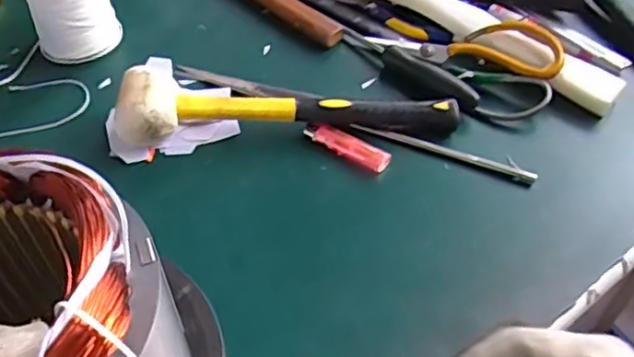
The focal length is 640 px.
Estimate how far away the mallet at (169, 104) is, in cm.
54.1
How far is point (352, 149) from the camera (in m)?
0.533
